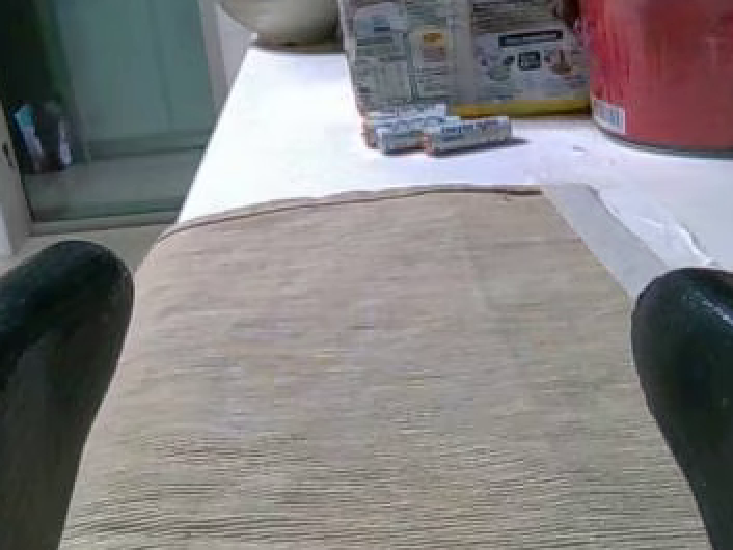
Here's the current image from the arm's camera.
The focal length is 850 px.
Query: When you look at this photo, can you tell me which of the two, point (341, 150) or point (221, 470), is positioned farther away from the camera that took it?
A: point (221, 470) B: point (341, 150)
Result: B: point (341, 150)
Query: Find the depth of point (443, 44).
A: 209.1 centimetres B: 46.0 centimetres C: 98.0 centimetres
Result: B: 46.0 centimetres
Query: If I'm looking through this camera, how far away is point (462, 185)?
A: 37.1 centimetres B: 24.8 centimetres C: 83.6 centimetres D: 55.7 centimetres
Result: A: 37.1 centimetres
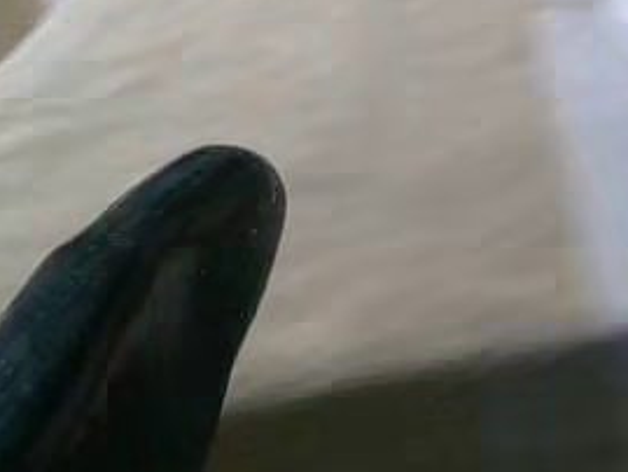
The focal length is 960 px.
Query: When you look at this photo, can you tell me which of the two, point (398, 213) or point (178, 295), is positioned farther away from the camera that took it?
A: point (398, 213) B: point (178, 295)
Result: A: point (398, 213)
Query: Find the depth of point (89, 153).
A: 24.0 centimetres B: 8.4 centimetres C: 5.0 centimetres D: 14.2 centimetres
Result: A: 24.0 centimetres
Query: If I'm looking through this camera, how far away is point (129, 342)?
A: 3.5 centimetres B: 7.3 centimetres
Result: B: 7.3 centimetres
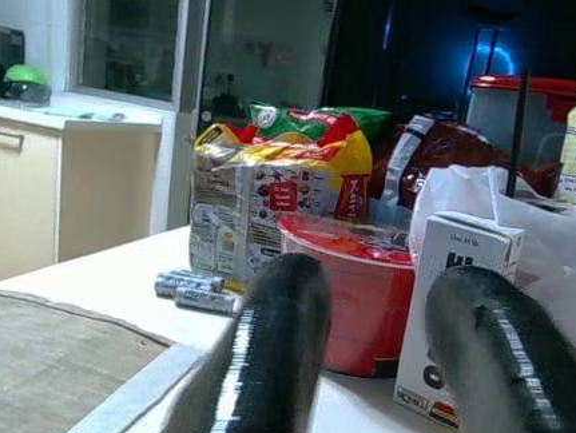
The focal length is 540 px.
Query: When you look at this photo, can you tell me which of the two, point (401, 145) or point (496, 348), is positioned farther away from the camera that took it?
A: point (496, 348) B: point (401, 145)
Result: B: point (401, 145)
Query: Find the depth of point (425, 251).
A: 28.0 centimetres B: 52.1 centimetres C: 15.0 centimetres
Result: A: 28.0 centimetres
Query: If I'm looking through this camera, how far away is point (74, 402)?
A: 26.8 centimetres B: 43.9 centimetres
Result: A: 26.8 centimetres
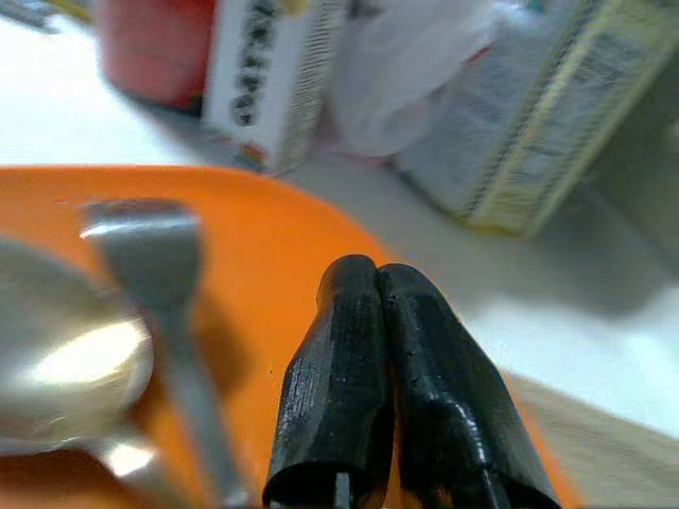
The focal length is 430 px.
Query: When you look at this photo, can you tell me which of the two, point (500, 330) or point (447, 195), is positioned farther away from the camera that took it?
A: point (447, 195) B: point (500, 330)
Result: A: point (447, 195)
Query: Find the depth of point (397, 190).
A: 53.5 centimetres B: 12.7 centimetres C: 6.2 centimetres D: 26.0 centimetres
Result: D: 26.0 centimetres
Query: If I'm looking through this camera, how far away is point (444, 162)?
A: 24.5 centimetres B: 43.8 centimetres
Result: A: 24.5 centimetres
